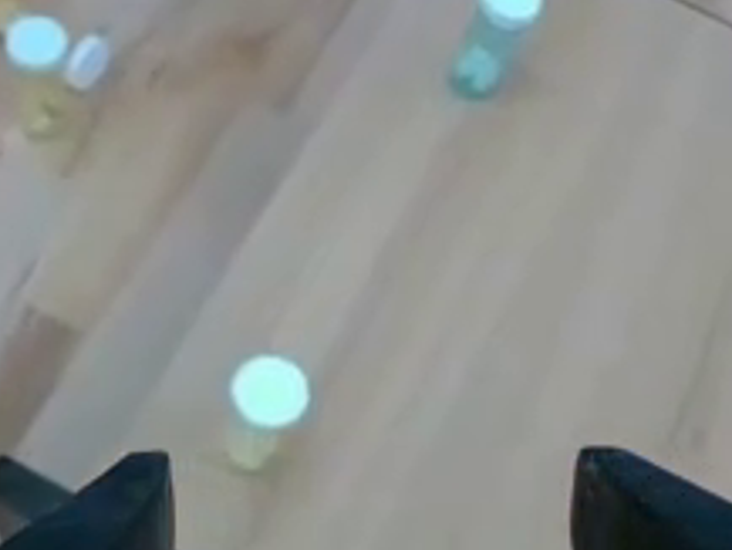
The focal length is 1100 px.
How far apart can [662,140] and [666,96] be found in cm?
2.6

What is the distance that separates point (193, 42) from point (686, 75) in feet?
0.805

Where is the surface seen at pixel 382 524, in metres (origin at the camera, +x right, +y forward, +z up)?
(0.006, 0.420, -0.096)

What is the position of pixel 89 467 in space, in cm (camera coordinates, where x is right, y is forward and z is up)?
(-11.7, 44.9, -8.1)

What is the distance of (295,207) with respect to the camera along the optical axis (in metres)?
0.473

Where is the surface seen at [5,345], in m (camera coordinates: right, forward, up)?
(-0.158, 0.465, -0.031)

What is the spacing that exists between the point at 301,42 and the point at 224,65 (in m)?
0.044

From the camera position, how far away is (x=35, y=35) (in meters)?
0.466

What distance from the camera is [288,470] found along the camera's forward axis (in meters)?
0.421

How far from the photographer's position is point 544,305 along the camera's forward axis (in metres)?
0.479

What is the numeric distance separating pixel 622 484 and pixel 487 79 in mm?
427

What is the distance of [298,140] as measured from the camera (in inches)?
21.39

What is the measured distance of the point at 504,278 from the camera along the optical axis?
48.1cm

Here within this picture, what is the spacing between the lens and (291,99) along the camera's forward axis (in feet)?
1.813

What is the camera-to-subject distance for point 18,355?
0.463 meters

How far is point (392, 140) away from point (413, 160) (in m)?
0.013

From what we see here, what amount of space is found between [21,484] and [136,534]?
0.195 meters

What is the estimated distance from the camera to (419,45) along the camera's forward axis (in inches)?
20.75
